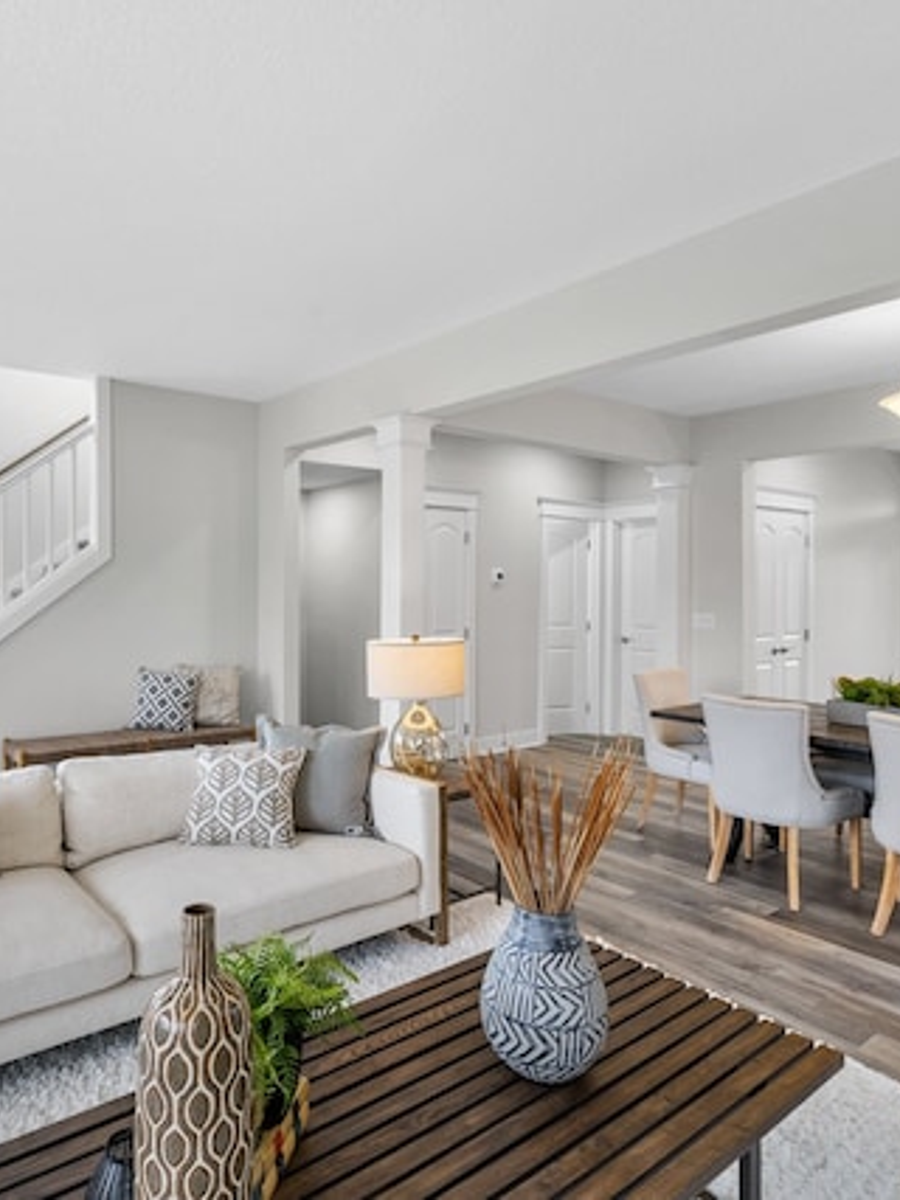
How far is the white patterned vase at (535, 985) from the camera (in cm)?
147.4
